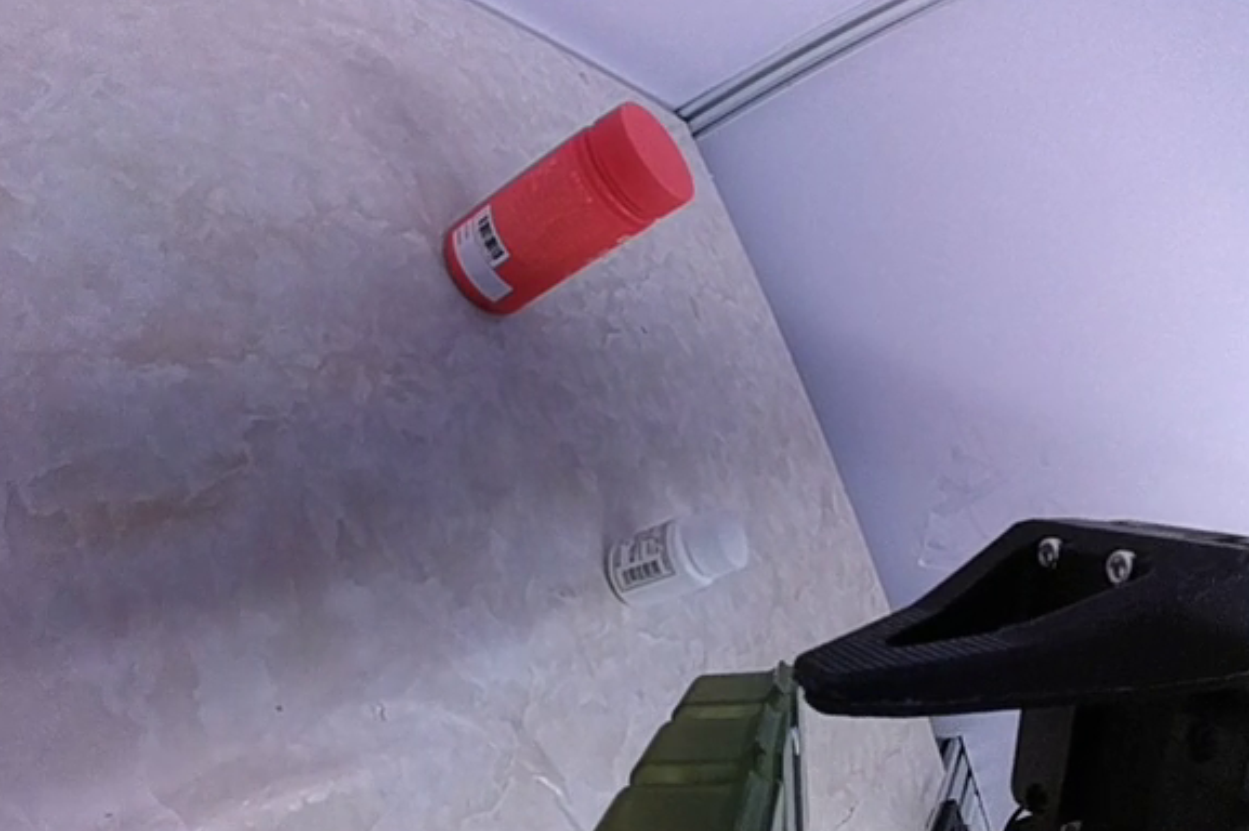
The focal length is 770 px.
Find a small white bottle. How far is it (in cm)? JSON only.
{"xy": [676, 557], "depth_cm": 33.2}
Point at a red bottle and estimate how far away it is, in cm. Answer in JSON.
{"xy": [613, 178], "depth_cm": 28.5}
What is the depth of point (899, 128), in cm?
69.3
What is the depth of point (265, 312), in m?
0.24
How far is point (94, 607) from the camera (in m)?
0.16
